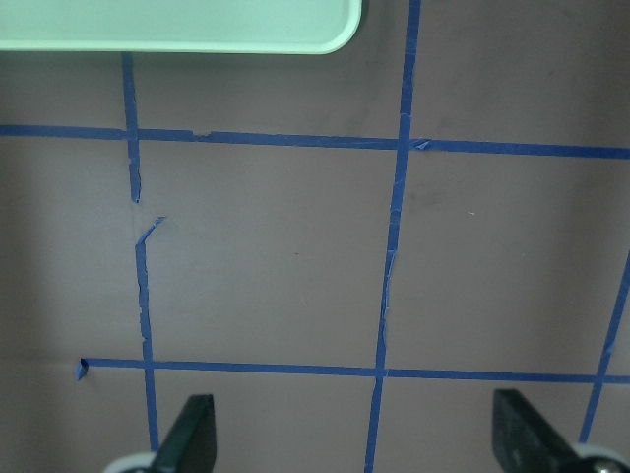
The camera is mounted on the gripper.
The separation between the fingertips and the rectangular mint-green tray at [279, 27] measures 32.0 cm.
